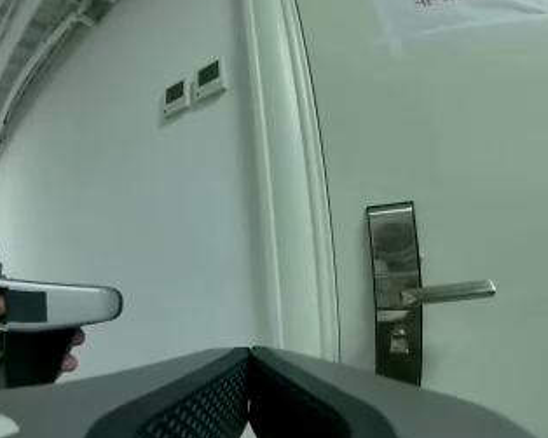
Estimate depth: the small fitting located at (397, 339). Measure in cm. 36.4
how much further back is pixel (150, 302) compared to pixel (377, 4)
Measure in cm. 23.0
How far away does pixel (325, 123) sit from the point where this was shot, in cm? 43.7
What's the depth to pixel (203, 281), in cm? 53.8
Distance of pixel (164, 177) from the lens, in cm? 60.7
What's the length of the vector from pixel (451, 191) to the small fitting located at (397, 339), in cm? 23.2
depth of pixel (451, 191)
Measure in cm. 34.6
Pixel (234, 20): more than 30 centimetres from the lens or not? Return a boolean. true
